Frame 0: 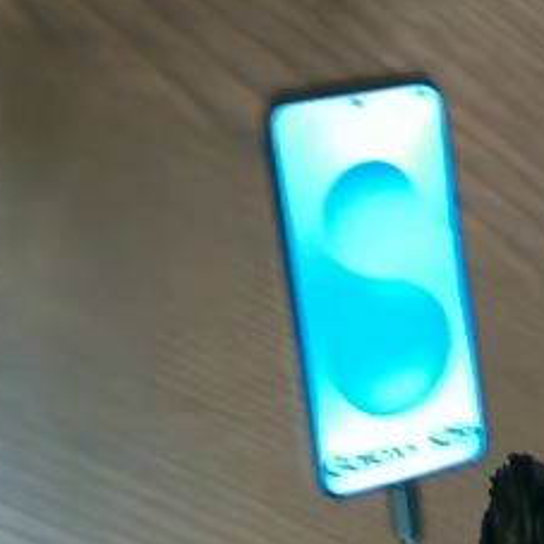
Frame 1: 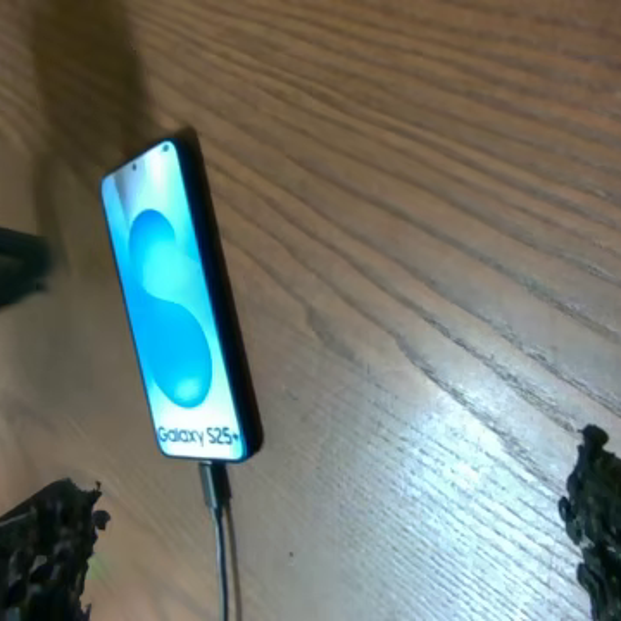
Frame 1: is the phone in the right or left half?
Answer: left
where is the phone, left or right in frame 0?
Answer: right
